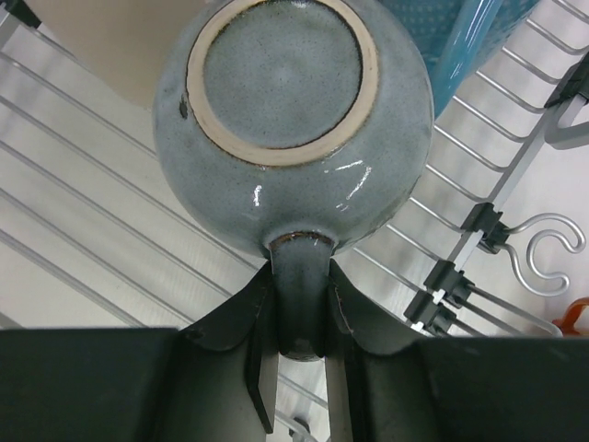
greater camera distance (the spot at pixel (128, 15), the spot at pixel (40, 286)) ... spot at pixel (40, 286)
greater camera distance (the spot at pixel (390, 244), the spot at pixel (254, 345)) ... spot at pixel (390, 244)
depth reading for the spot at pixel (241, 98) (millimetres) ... 99
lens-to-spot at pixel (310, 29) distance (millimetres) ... 98
